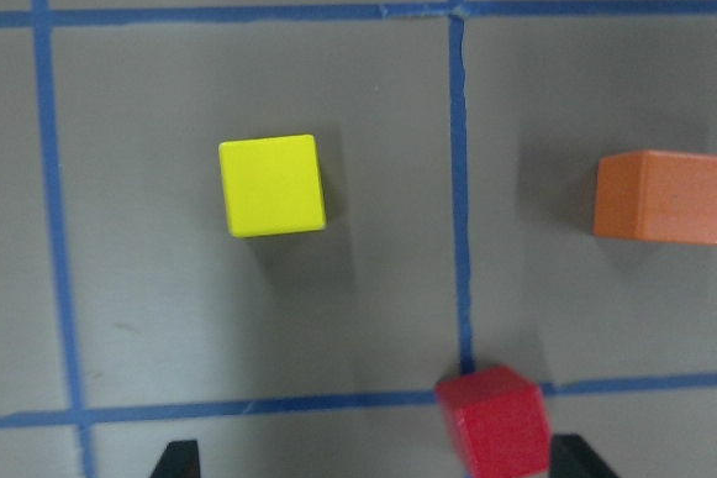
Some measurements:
How far forward until the jaws are level with the red block? No need to be exact. approximately 15 cm
Left or right: which way must the jaws travel to line up with the red block? right
